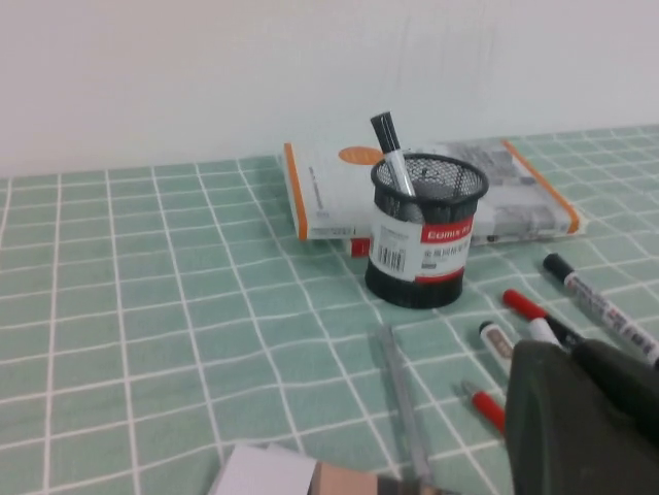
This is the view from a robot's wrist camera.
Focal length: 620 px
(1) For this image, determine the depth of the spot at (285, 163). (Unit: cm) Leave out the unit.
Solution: 70.0
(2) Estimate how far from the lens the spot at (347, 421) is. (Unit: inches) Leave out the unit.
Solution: 16.0
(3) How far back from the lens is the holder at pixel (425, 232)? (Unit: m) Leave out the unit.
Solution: 0.479
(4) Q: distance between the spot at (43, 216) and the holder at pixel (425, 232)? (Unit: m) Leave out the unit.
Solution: 0.408
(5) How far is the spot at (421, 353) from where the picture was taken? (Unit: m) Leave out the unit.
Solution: 0.468
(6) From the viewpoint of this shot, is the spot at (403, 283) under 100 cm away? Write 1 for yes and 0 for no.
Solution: 1
